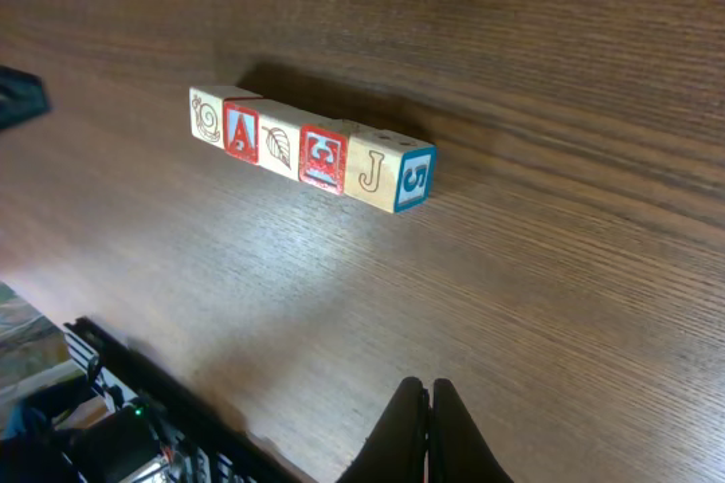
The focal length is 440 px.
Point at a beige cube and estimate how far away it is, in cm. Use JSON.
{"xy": [391, 158], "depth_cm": 19.3}
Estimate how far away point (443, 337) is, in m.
0.25
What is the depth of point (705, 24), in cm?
14.6
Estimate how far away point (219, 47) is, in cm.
27.4
